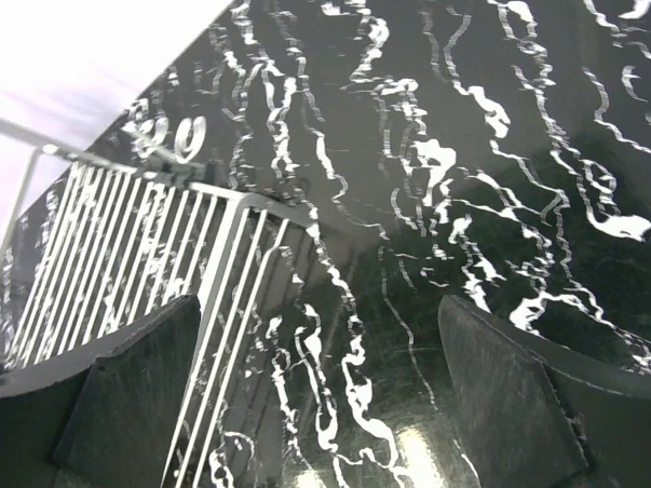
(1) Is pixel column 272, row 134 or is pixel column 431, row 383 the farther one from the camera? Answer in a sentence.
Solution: Pixel column 272, row 134 is further away.
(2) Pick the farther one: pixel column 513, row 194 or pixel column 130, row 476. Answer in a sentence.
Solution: Pixel column 513, row 194 is further.
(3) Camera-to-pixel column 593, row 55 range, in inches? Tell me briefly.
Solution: Estimated at 11.7 inches.
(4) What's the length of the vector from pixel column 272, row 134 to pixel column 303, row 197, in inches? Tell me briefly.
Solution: 3.5 inches
